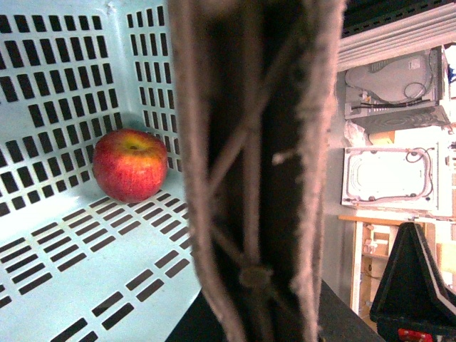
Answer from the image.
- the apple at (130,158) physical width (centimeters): 7.3
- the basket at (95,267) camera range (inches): 9.6
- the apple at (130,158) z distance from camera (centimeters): 27.9
